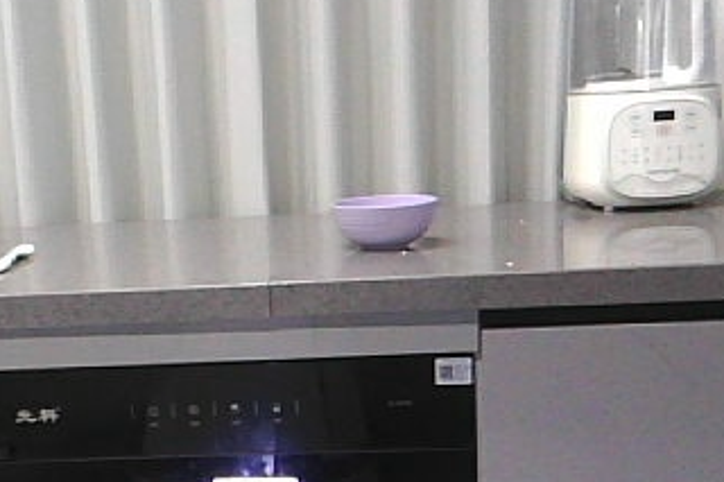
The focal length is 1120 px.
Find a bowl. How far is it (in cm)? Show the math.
Position in the image: (383, 222)
Endpoints: (338, 222), (431, 222)
Span in pixels = 431 - 338 = 93 px
True span ~ 11.6 cm
Depth = focal length * true span / span in pixels = 1120 * 11.6 / 93 = 139.7 cm
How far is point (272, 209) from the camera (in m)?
1.871
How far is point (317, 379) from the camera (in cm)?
123.3
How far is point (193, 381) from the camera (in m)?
1.242
